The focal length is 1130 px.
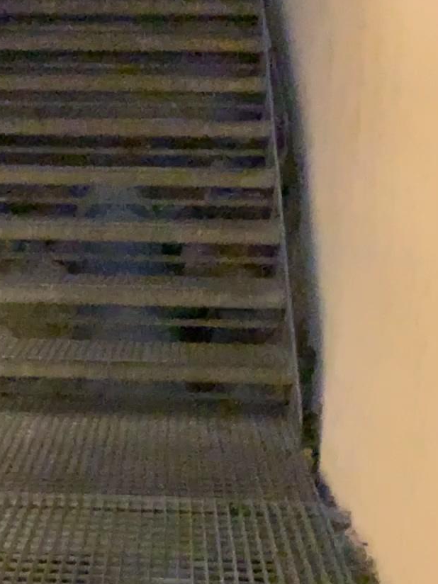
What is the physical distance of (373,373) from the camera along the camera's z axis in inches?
103

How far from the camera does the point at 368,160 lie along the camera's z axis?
2995 mm

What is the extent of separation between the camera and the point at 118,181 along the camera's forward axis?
155 inches

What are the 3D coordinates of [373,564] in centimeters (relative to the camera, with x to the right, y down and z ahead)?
(31, 55, 231)

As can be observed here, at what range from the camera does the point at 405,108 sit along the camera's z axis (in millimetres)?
2521

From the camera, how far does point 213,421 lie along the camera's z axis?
3.10 meters

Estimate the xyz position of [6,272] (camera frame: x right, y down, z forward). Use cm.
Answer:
(-69, -6, 361)

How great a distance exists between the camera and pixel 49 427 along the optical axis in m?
2.97

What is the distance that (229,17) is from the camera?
506 centimetres

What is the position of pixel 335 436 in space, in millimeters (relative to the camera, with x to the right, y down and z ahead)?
(298, 373, 2944)

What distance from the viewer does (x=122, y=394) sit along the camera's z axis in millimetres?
3261

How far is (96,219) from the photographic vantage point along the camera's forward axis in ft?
12.4
